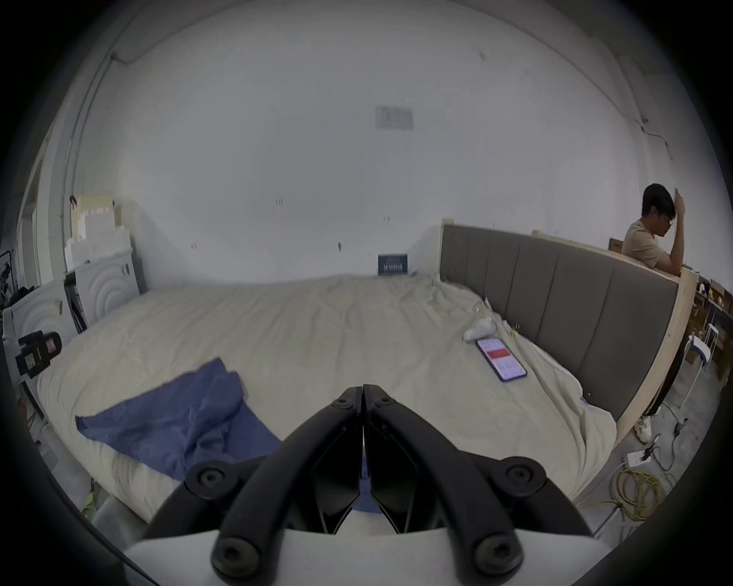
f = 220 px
what is distance of the spot at (x=224, y=179) to the camera
Answer in inches. Answer in JSON.
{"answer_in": 39.5}

is the camera less than 50 inches away from the spot at (x=196, y=339)
Answer in JSON.
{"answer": true}

Please tell me whether the spot at (x=357, y=314) or the spot at (x=452, y=146) is farther from the camera. Answer in JSON.
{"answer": "spot at (x=452, y=146)"}

